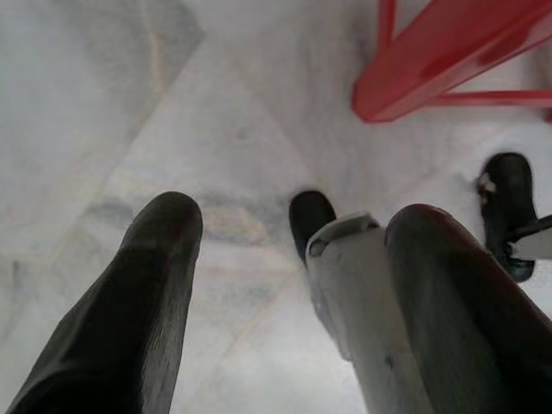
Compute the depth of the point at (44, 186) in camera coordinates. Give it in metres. 0.62
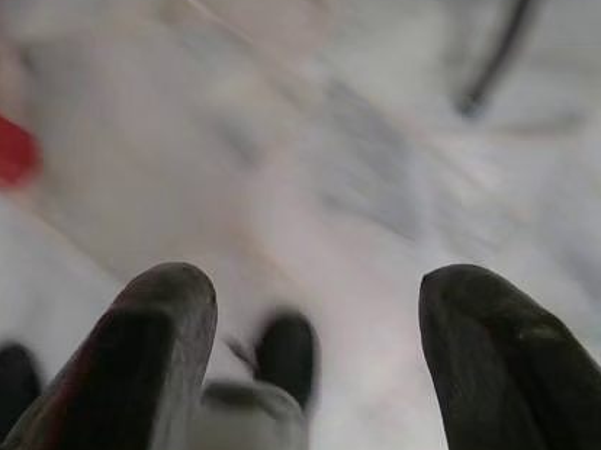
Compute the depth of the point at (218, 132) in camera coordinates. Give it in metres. 0.67
